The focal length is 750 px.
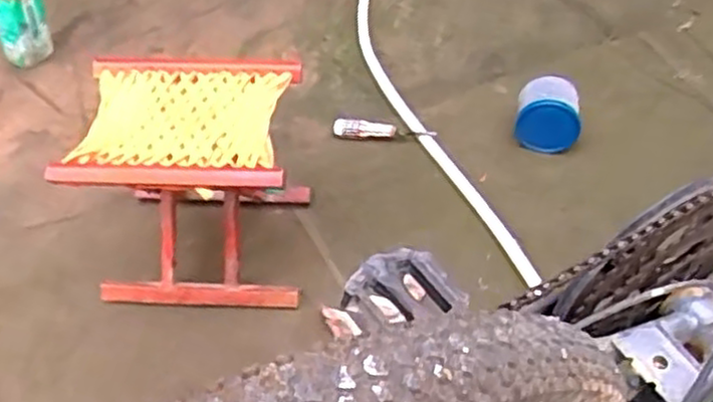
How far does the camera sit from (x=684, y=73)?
4.957 feet

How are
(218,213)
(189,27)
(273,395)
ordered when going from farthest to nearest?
(189,27) > (218,213) > (273,395)

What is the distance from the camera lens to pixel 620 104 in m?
1.493

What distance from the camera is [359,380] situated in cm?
26.3

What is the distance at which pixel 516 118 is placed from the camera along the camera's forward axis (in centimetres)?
137.9

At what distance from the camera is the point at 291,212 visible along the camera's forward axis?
1.323 m

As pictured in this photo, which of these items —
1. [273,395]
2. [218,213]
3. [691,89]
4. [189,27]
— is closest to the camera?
[273,395]

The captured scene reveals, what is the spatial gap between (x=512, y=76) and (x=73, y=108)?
0.892 metres

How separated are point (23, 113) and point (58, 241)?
0.370 meters

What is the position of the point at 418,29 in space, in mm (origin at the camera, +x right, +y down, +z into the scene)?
(136, -378, 1656)

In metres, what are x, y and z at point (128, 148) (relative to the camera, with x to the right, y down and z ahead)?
(-0.314, -0.072, 1.021)

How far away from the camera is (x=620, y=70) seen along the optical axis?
1.532 meters

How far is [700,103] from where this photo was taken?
4.846 feet

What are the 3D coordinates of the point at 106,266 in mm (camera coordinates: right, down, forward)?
(-419, 110, 1243)

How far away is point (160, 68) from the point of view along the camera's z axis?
3.679 ft

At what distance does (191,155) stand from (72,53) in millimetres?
728

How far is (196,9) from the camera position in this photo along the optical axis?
5.638ft

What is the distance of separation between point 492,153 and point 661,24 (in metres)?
0.541

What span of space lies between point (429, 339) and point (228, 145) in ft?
2.518

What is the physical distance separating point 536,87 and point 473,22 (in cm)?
39.1

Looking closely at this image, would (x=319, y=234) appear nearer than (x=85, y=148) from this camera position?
No

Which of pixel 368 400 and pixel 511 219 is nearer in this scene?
pixel 368 400

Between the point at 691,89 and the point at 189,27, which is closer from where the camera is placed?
the point at 691,89
